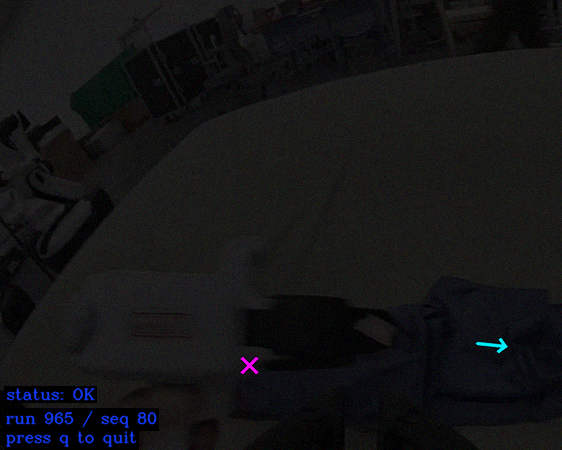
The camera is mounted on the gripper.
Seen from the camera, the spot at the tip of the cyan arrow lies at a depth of 28cm.
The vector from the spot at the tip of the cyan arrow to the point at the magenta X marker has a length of 25cm.
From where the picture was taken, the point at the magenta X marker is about 21cm away.
